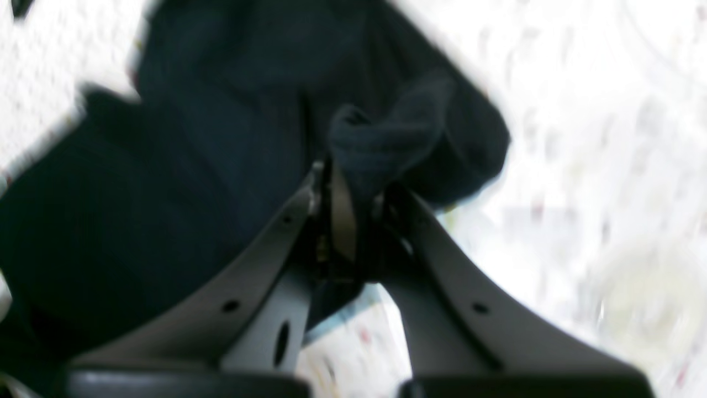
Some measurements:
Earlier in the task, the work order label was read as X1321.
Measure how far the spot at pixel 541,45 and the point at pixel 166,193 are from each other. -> approx. 32 cm
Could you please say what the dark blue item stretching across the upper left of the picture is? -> It is a piece of dark blue fabric, possibly a garment.
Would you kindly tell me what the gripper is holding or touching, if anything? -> The gripper appears to be pinching a fold of dark blue cloth.
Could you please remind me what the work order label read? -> It read X1321.
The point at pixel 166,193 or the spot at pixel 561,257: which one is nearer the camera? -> the spot at pixel 561,257
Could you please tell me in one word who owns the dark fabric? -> Unknown
